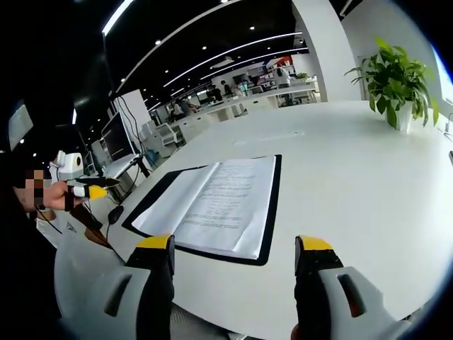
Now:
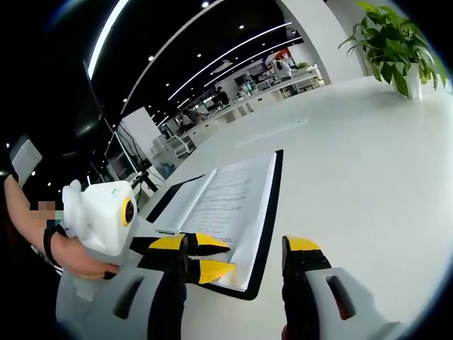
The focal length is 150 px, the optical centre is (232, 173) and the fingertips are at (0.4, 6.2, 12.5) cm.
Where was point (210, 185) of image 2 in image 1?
[215, 175]
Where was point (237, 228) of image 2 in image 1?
[245, 211]
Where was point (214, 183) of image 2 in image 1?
[219, 173]
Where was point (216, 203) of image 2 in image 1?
[224, 190]
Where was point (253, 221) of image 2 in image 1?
[260, 207]
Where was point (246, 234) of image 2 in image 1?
[255, 216]
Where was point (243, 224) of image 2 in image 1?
[252, 208]
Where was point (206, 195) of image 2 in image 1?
[212, 183]
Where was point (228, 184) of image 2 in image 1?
[234, 176]
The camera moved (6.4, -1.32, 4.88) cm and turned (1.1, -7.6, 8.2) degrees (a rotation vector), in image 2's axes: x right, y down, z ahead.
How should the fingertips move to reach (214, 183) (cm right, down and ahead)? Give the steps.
Same point in image 1: (219, 173)
Lens distortion: small
Corrected for the turn = (219, 173) rotated by (-1.1, 7.6, -8.2) degrees = (239, 176)
Shift in x = 239 − 214 = 25 px
Pixels from centre = 239 − 232 = 7 px
Depth = (focal length × move right − pixels from centre × move ahead) / shift = (150 × 6.4 − 7 × 4.88) / 25 = (960 − 34.16) / 25 = 925.84 / 25 = 37.0 cm
Right of the camera ≈ -4.4 cm
Down from the camera ≈ 2.3 cm
From the fingertips = (right, down, depth) − fingertips = (-4.4, 2.3, 37.0) − (0.4, 6.2, 12.5) = (-4.8, -3.9, 24.5) cm
Between the fingers? no
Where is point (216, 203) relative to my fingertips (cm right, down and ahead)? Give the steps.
Same point in image 1: (224, 190)
Lens distortion: small
Corrected for the turn = (224, 190) rotated by (-1.1, 7.6, -8.2) degrees = (247, 193)
Shift in x = 247 − 216 = 31 px
Pixels from centre = 247 − 232 = 15 px
Depth = (focal length × move right − pixels from centre × move ahead) / shift = (150 × 6.4 − 15 × 4.88) / 31 = (960 − 73.2) / 31 = 886.8 / 31 = 28.6 cm
Right of the camera = (x − centre x) × depth / focal length = (216 − 232) × 28.6 / 150 = -3.1 cm
Down from the camera = (y − centre y) × depth / focal length = (203 − 173) × 28.6 / 150 = 5.7 cm
From the fingertips = (right, down, depth) − fingertips = (-3.1, 5.7, 28.6) − (0.4, 6.2, 12.5) = (-3.5, -0.5, 16.1) cm
Between the fingers? no
